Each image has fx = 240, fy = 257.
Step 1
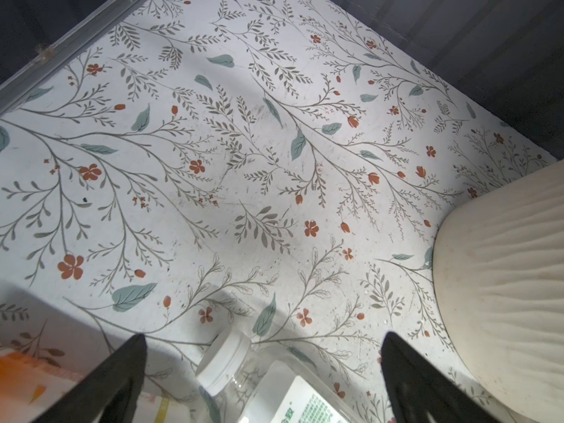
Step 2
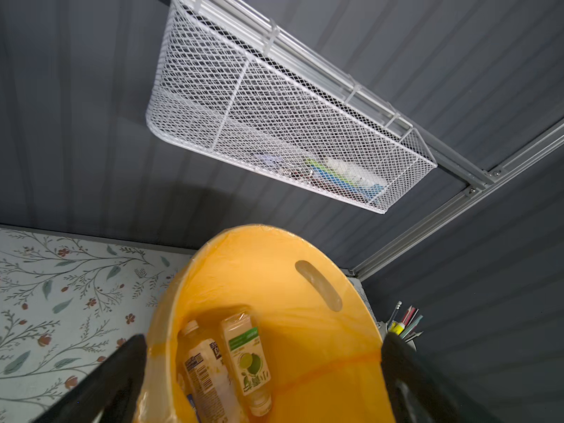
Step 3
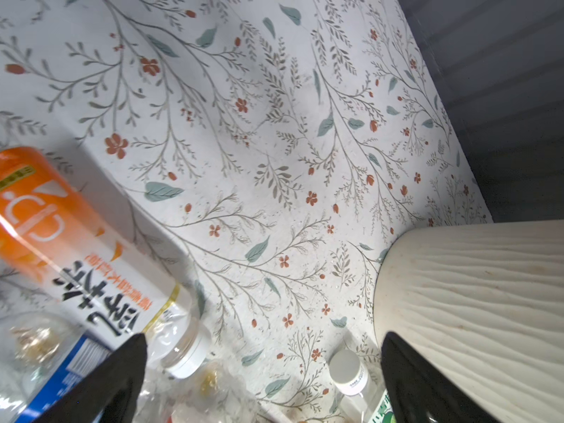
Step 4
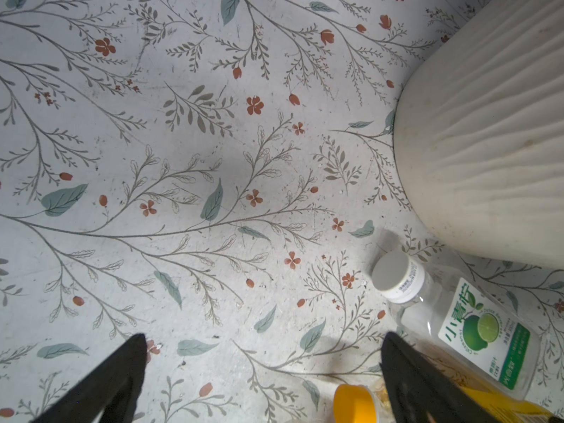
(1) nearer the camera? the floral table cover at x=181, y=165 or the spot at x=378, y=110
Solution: The floral table cover at x=181, y=165.
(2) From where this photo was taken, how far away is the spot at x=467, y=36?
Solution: Approx. 7.8 in.
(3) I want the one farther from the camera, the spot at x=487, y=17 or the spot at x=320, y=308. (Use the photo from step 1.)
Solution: The spot at x=487, y=17.
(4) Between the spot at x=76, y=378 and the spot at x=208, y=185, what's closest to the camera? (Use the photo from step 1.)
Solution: The spot at x=76, y=378.
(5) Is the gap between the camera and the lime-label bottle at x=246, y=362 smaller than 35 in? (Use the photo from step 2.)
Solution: Yes.
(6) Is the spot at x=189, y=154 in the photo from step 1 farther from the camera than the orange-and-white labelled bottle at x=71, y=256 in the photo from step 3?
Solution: Yes.
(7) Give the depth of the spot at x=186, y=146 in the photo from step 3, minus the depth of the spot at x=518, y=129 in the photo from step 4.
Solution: 2.6 in.
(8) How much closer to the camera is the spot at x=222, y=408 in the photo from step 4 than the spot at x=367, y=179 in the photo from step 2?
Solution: 9.2 in.
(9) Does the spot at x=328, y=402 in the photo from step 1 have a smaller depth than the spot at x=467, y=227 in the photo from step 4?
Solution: Yes.
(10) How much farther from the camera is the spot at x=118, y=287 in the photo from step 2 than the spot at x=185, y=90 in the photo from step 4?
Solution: 9.3 in.
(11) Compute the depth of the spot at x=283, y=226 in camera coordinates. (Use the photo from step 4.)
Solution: Approx. 8.4 in.
